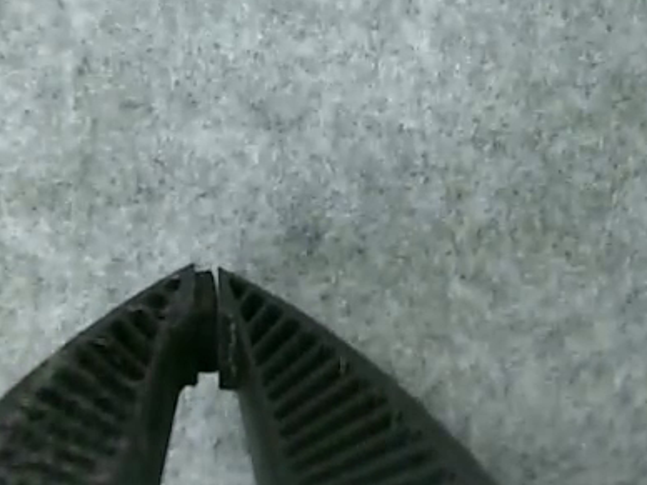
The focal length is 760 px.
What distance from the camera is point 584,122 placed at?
0.495 feet

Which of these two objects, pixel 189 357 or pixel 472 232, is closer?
pixel 189 357

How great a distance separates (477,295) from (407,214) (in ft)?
0.068

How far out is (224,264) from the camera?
0.148 m

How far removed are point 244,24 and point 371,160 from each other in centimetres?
3.7

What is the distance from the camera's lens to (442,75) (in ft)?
0.491

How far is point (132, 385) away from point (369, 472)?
0.108ft

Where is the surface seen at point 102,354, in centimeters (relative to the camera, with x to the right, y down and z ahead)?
(-3.1, 1.6, 10.6)

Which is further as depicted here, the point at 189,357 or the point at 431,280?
the point at 431,280

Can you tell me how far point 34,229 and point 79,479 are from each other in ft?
0.240

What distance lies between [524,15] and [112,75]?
0.270ft

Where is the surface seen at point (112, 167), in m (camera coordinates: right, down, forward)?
(-0.042, -0.015, 0.147)

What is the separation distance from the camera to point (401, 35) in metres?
0.149

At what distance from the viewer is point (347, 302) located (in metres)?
0.149

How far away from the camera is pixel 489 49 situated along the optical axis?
0.150 metres

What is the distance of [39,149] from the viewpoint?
0.147 m

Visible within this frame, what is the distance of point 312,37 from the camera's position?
14.8cm

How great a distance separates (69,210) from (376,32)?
0.231ft

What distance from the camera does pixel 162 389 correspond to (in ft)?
0.346

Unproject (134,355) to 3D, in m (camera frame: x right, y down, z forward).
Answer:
(-0.027, 0.016, 0.106)

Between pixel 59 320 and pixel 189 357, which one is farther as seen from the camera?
pixel 59 320
